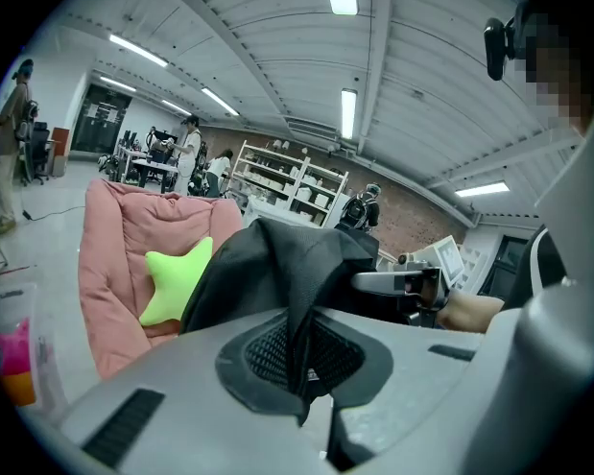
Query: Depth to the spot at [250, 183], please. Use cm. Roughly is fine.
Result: approximately 368cm
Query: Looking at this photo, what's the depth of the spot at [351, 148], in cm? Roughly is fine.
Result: approximately 311cm
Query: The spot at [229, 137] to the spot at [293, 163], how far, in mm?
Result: approximately 2744mm
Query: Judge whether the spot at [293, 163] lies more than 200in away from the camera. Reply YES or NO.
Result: NO
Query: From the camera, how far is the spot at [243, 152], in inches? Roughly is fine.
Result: approximately 147in
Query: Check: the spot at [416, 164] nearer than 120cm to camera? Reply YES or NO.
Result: NO
